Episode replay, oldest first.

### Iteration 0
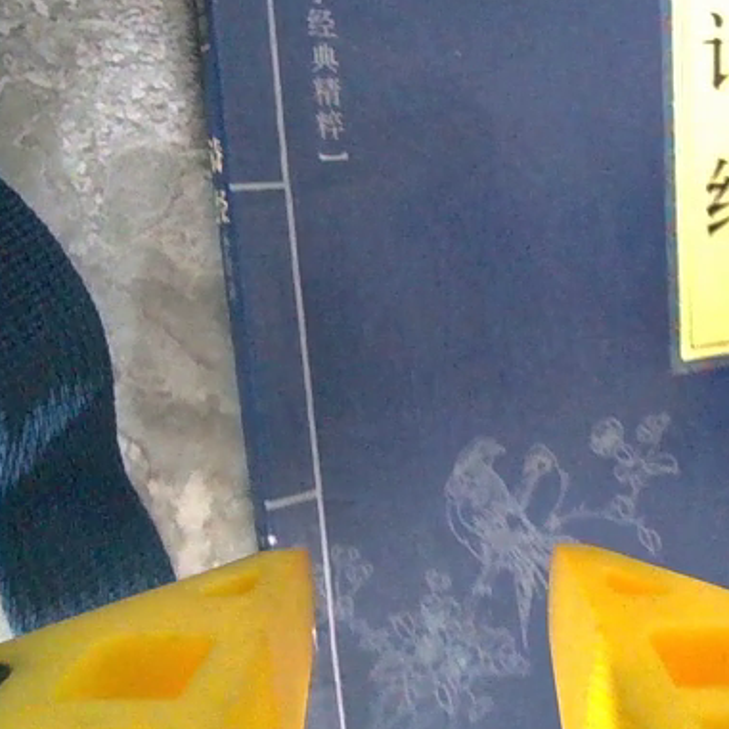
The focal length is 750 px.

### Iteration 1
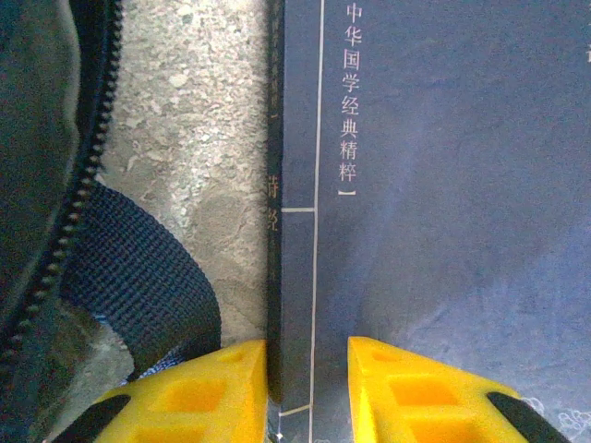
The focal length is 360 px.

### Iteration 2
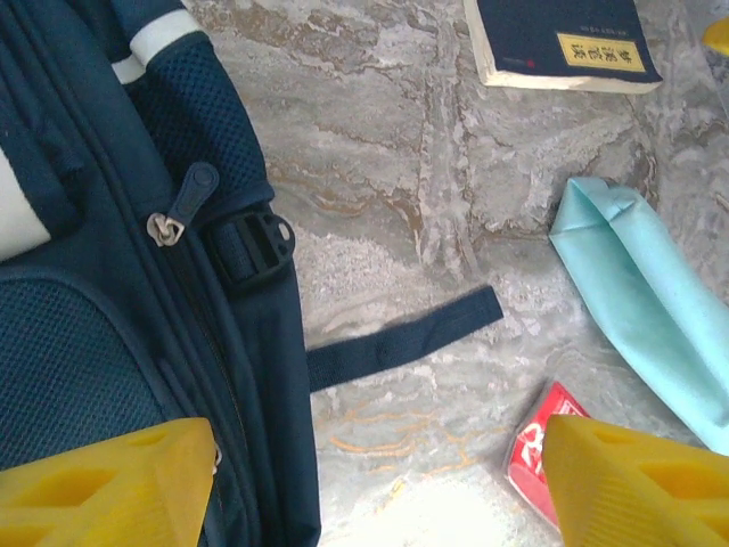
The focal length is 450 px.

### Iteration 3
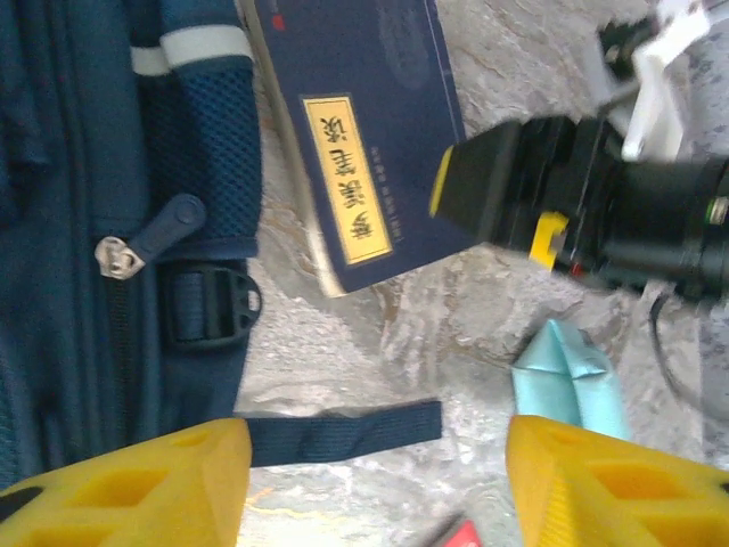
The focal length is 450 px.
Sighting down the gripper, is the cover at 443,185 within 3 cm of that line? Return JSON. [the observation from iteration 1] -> {"value": false}
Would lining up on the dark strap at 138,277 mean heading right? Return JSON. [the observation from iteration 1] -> {"value": false}
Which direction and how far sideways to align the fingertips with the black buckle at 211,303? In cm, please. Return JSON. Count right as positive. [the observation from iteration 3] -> {"right_cm": -6.2}
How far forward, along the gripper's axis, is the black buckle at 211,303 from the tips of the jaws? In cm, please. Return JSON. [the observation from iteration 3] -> {"value_cm": 7.8}
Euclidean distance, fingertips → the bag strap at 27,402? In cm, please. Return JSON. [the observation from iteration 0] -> {"value_cm": 6.2}
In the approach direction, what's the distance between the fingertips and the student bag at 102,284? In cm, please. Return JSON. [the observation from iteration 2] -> {"value_cm": 7.8}
